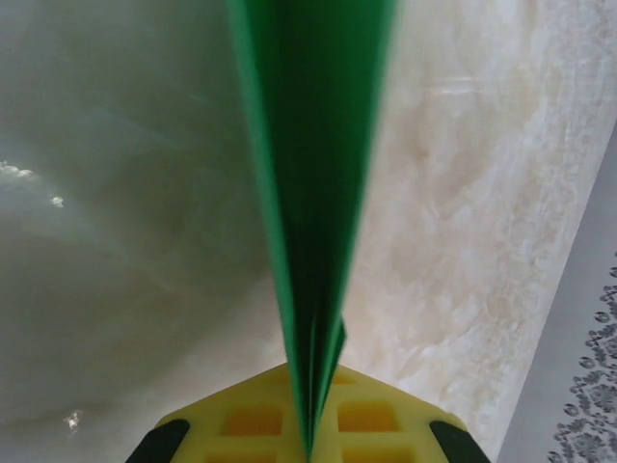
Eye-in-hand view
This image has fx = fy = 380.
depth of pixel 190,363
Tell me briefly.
Close to 0.104 m.

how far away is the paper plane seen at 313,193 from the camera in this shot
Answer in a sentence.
The depth is 0.123 m.

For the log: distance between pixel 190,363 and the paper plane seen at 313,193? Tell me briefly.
Just about 0.062 m.

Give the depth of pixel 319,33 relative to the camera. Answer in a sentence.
The camera is 0.111 m from pixel 319,33.

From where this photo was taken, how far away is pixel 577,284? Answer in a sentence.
Pixel 577,284 sits about 0.496 m away.

